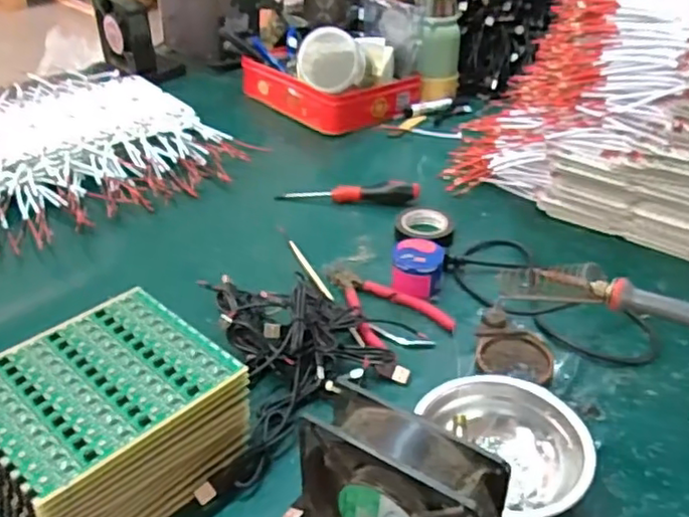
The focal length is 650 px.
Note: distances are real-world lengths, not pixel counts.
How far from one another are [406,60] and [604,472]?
2.428 ft

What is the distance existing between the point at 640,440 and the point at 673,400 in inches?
2.33

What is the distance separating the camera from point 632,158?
0.689 metres

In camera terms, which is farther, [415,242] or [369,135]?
[369,135]

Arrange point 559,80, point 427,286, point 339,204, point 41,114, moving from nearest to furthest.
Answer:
1. point 427,286
2. point 559,80
3. point 339,204
4. point 41,114

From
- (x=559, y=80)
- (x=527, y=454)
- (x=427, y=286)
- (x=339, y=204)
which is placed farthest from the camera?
(x=339, y=204)

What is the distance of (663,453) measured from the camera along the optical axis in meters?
0.504

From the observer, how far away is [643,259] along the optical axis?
722 millimetres

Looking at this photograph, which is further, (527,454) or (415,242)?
(415,242)

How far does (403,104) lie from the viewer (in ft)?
3.368

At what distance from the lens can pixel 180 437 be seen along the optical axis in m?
0.448

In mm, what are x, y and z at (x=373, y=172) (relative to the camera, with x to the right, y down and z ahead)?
(45, -130, 990)

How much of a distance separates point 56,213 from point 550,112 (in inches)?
23.26

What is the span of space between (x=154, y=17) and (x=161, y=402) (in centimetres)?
101.5

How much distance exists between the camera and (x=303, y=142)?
990 millimetres

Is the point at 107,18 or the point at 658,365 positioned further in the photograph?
the point at 107,18

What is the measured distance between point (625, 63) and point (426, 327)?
1.127 ft

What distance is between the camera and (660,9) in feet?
2.283

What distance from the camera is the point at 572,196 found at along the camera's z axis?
75.5 centimetres

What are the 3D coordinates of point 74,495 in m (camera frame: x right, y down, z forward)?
(-0.162, 0.143, 0.399)

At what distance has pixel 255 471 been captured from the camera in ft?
1.603

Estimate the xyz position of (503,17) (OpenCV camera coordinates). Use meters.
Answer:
(0.270, -0.408, 1.101)

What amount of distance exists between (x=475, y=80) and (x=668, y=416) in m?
0.727
